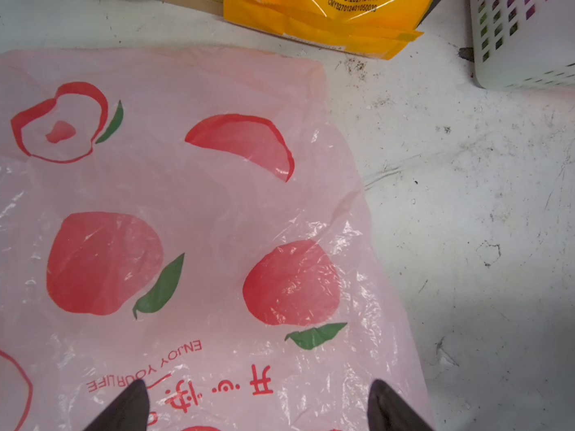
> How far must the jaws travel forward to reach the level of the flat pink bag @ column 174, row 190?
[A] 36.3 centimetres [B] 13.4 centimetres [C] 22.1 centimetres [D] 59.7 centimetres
B
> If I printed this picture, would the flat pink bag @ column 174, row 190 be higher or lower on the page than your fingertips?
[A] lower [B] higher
B
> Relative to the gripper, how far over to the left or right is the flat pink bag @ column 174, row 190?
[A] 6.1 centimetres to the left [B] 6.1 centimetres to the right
A
